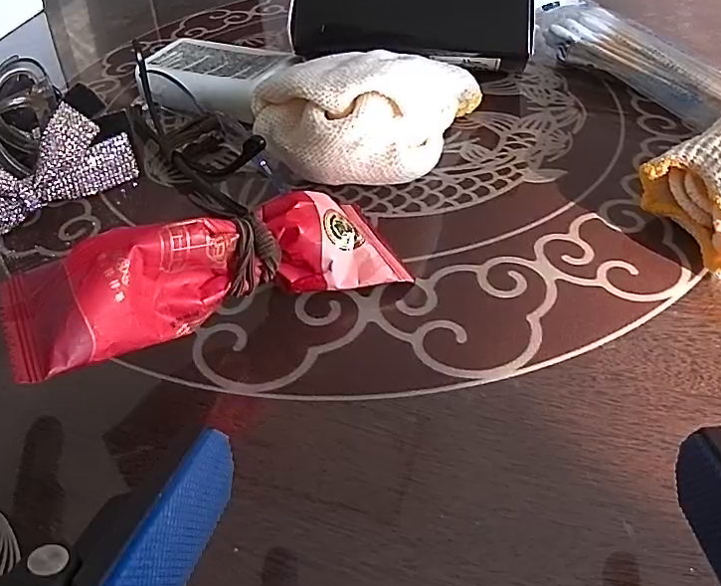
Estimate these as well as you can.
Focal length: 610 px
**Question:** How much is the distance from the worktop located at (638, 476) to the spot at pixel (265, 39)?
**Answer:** 0.315 m.

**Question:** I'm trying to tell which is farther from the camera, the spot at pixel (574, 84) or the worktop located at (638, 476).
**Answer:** The spot at pixel (574, 84).

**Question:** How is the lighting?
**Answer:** Bright sunlight with strong shadows

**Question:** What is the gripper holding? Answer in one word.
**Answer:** Nothing

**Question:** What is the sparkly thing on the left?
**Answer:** It is a bow covered in shiny rhinestones.

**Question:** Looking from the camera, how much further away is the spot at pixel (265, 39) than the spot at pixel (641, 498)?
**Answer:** 0.210 m.

